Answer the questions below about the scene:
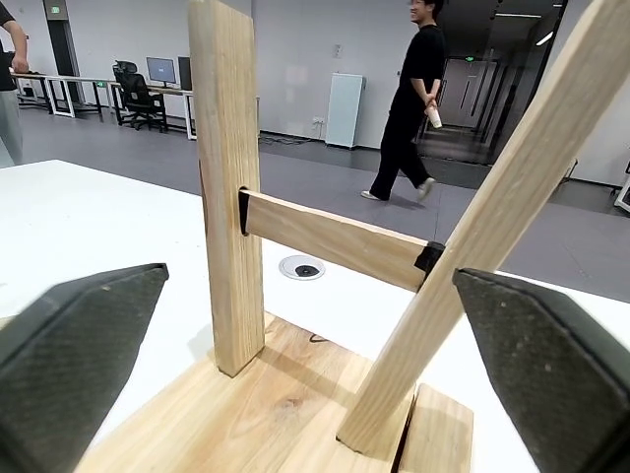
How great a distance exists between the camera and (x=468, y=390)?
235 millimetres

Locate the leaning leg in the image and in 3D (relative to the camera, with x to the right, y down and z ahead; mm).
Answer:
[491, 216], at (64, -13, 107)

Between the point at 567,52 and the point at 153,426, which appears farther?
the point at 153,426

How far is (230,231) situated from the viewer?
17.3cm

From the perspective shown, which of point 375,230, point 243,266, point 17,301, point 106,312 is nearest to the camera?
point 106,312

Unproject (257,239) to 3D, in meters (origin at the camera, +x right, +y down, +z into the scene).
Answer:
(-0.037, -0.009, 0.195)

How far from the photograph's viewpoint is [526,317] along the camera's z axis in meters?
0.065

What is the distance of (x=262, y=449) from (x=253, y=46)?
221mm

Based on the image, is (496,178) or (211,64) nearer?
(496,178)

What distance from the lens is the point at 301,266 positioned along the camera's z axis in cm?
37.6

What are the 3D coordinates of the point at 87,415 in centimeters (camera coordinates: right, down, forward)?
(-4.7, 3.4, 6.2)

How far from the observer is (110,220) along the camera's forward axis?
1.437 ft

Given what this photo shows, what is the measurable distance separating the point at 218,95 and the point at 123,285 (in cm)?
11.7

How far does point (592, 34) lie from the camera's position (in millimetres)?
83

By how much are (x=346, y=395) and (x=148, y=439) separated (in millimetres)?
115

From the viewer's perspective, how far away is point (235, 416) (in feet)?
0.572

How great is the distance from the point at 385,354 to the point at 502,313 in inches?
3.07

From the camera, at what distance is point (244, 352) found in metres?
0.201
